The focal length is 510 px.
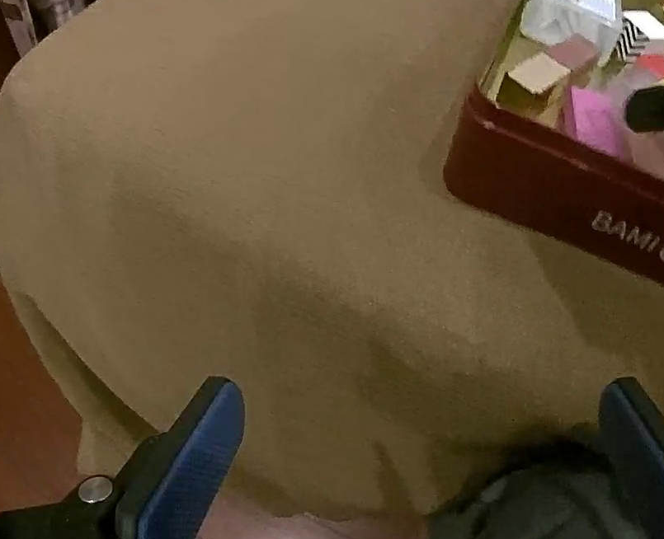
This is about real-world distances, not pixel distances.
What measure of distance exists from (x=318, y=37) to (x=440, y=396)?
0.690ft

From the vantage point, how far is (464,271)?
0.193 meters

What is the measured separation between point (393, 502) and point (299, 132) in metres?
0.218

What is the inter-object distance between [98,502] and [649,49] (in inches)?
13.36

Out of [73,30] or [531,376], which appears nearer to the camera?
[531,376]

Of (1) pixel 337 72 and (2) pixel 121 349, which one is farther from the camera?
(2) pixel 121 349

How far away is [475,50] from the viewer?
272mm

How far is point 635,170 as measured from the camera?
14.9cm

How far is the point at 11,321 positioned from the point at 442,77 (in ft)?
3.067

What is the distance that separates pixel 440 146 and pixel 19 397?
875 millimetres

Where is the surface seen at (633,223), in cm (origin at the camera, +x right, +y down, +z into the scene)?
(11.1, -1.6, 16.4)

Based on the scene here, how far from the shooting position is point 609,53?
0.827 ft

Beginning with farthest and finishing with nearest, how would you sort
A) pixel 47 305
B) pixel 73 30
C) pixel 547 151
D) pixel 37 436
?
pixel 37 436, pixel 47 305, pixel 73 30, pixel 547 151

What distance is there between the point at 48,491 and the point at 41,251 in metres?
0.593

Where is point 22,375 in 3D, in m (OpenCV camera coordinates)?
(-0.574, 0.195, 0.794)

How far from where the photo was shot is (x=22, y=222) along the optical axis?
0.320m

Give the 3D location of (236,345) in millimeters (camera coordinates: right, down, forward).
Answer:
(-48, 38, 248)

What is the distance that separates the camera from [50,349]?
0.435 m

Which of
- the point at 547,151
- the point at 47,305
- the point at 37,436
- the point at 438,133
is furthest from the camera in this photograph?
the point at 37,436

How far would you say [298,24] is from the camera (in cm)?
28.6

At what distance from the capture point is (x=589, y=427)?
169 mm

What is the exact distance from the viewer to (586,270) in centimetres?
19.1

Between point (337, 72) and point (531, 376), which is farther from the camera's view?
point (337, 72)
